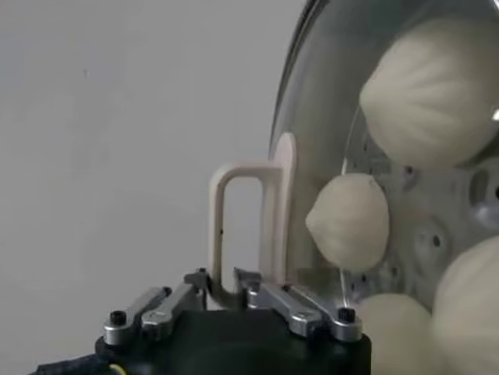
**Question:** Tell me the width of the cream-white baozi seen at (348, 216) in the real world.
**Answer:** Approximately 58 millimetres.

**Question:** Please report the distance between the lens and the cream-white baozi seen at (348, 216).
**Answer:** Estimated at 250 millimetres.

